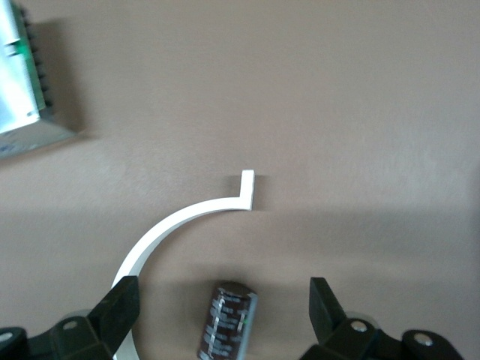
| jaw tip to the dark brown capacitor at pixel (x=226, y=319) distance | 2.3 cm. |
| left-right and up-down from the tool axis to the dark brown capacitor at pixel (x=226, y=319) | 0.1 cm right / 2.1 cm down. |
